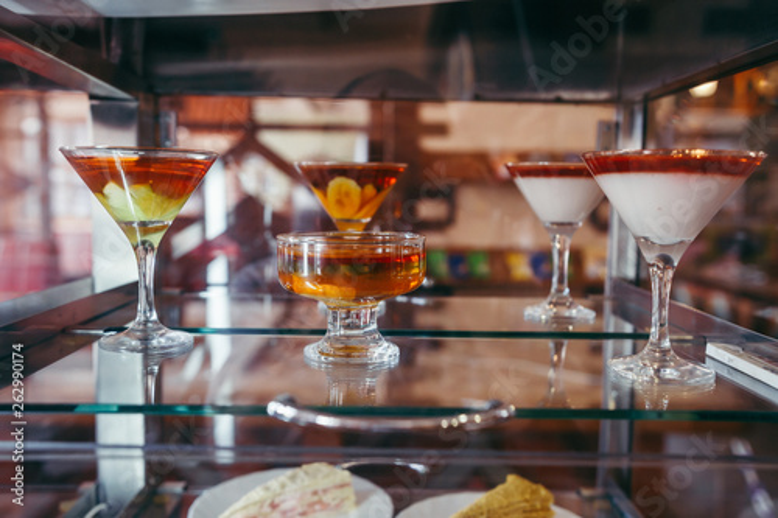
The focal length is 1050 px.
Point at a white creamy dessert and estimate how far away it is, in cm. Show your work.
Location: (668, 201)
Edge pixels: (612, 203), (744, 181)
Span in pixels = sqrt((744 - 612)**2 + (203 - 181)**2) = 134 px
Actual span ~ 10.5 cm
Distance from the camera = focal length * actual span / span in pixels = 1050 * 10.5 / 134 = 82.3 cm
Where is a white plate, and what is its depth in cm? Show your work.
Location: (246, 483)
Edge pixels: (198, 497), (391, 500)
Span in pixels = sqrt((391 - 198)**2 + (500 - 497)**2) = 193 px
Actual span ~ 15.5 cm
Distance from the camera = focal length * actual span / span in pixels = 1050 * 15.5 / 193 = 84.3 cm
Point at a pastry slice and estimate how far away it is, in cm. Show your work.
Location: (299, 495)
Edge pixels: (220, 515), (352, 486)
Span in pixels = sqrt((352 - 220)**2 + (515 - 486)**2) = 135 px
Actual span ~ 10.7 cm
Distance from the camera = focal length * actual span / span in pixels = 1050 * 10.7 / 135 = 83.2 cm
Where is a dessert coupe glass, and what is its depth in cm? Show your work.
Location: (668, 234)
Edge pixels: (655, 383), (674, 150)
Span in pixels = sqrt((674 - 655)**2 + (383 - 150)**2) = 234 px
Actual span ~ 18.4 cm
Distance from the camera = focal length * actual span / span in pixels = 1050 * 18.4 / 234 = 82.6 cm
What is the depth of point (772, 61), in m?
0.951
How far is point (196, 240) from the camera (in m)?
1.193
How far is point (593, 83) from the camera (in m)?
1.181
